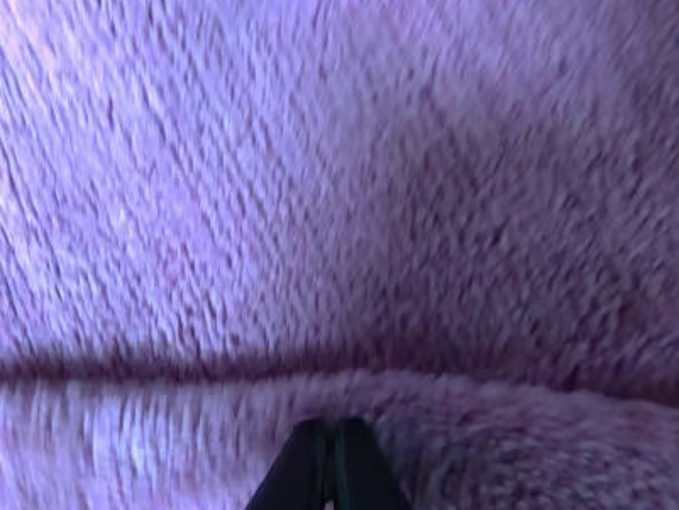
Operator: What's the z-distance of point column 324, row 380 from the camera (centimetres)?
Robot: Point column 324, row 380 sits about 10.1 cm away.
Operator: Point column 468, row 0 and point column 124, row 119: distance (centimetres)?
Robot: Close to 6.7 cm.
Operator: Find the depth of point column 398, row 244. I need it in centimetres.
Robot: Close to 10.0 cm.
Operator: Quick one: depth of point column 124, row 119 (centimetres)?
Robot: I'd say 10.6 cm.
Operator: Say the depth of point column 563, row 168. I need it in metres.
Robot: 0.094 m.
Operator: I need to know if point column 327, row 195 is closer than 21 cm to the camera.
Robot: yes
